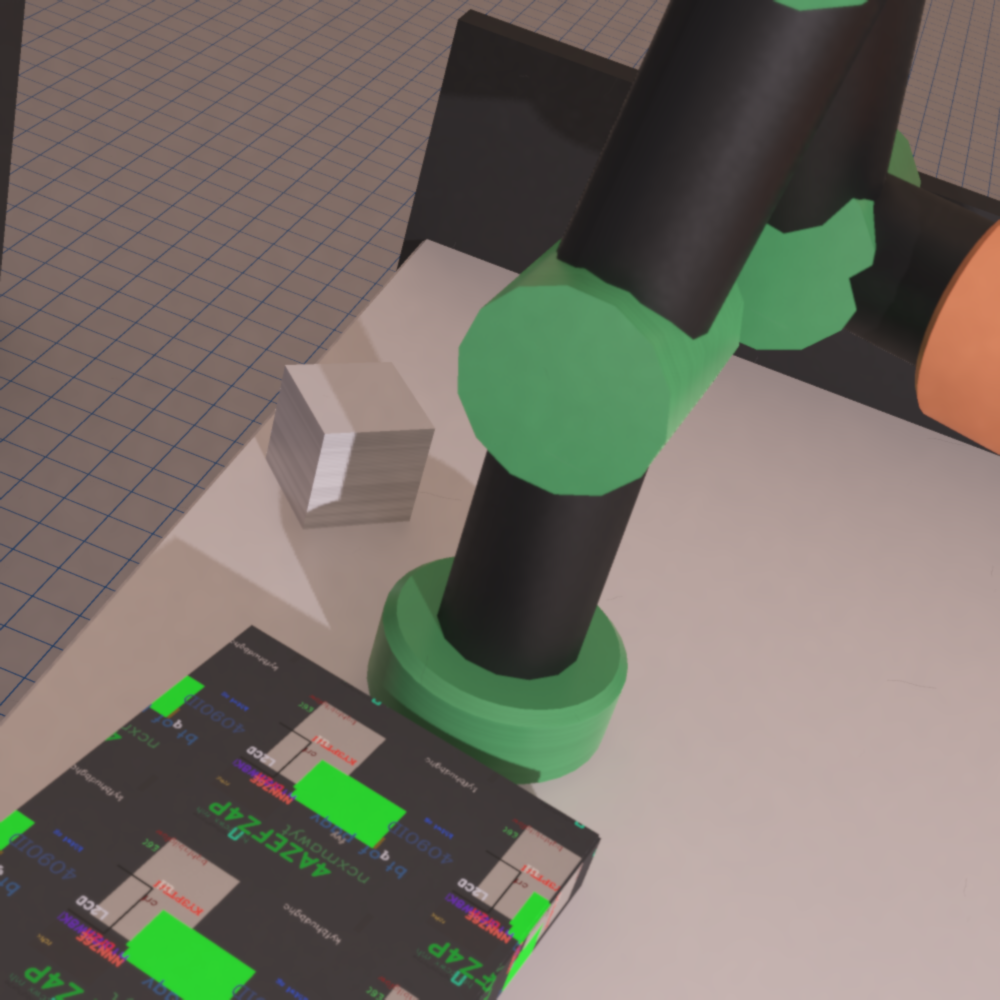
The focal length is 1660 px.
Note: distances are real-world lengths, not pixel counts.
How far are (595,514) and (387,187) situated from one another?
208.7 centimetres

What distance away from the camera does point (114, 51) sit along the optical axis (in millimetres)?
2683

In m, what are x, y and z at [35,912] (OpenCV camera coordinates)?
(-0.124, 0.111, 0.446)

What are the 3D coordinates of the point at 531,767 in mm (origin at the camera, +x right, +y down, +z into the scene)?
(11, 89, 555)

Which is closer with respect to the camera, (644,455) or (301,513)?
(644,455)

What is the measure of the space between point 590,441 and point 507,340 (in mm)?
38

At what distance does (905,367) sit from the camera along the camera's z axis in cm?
82.7

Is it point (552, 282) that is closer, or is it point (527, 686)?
point (552, 282)

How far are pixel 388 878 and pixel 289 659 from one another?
94 mm

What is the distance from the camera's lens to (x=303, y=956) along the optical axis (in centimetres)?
45.6

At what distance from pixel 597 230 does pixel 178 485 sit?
1.404 metres

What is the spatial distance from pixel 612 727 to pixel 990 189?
9.257 ft

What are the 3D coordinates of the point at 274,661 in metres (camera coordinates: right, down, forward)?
(-0.074, 0.053, 0.547)

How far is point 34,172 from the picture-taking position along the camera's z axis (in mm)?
2297

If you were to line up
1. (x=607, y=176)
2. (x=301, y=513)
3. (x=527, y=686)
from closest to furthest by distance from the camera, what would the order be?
(x=607, y=176) → (x=527, y=686) → (x=301, y=513)

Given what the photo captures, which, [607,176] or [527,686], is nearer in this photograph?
[607,176]

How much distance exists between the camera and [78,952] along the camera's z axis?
43.9cm

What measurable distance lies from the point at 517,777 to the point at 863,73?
25.1 cm

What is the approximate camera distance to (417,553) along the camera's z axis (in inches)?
25.70

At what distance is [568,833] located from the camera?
51.9cm

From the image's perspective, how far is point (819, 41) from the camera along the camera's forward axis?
0.421m

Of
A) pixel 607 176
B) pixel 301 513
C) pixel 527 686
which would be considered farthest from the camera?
pixel 301 513

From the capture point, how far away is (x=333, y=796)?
506mm
